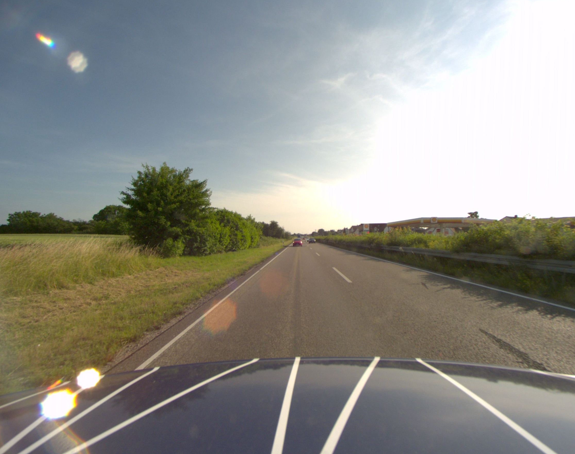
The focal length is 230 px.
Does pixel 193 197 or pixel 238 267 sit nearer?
pixel 238 267

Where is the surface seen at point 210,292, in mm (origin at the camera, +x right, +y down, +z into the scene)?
(-2524, 2174, 7759)

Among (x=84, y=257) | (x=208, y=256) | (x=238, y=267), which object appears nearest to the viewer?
(x=84, y=257)

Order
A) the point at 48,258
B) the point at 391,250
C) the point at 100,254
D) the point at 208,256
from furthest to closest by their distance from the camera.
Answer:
the point at 208,256 > the point at 391,250 > the point at 100,254 > the point at 48,258

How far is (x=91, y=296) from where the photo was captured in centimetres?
730

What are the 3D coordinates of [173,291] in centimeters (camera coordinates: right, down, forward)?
(-383, 219, 802)

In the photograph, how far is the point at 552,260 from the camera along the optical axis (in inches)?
226

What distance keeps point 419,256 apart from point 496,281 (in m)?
5.58

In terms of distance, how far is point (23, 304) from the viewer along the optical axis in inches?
235

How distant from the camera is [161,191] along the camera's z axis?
17.9 m

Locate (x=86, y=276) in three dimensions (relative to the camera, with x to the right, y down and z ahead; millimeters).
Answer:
(-6694, 1675, 8054)

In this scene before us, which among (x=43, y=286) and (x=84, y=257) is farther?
(x=84, y=257)

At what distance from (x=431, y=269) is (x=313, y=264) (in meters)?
6.23

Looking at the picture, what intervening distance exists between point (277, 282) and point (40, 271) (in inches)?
262

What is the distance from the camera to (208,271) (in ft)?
43.1

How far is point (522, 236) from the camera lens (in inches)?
312

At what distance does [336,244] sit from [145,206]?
28449mm

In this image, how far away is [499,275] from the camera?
7.35 meters

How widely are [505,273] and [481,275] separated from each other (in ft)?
2.56

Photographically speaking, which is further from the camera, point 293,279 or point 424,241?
point 424,241

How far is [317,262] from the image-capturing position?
1528 cm

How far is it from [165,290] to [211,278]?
1890 millimetres

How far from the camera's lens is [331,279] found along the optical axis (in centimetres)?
898
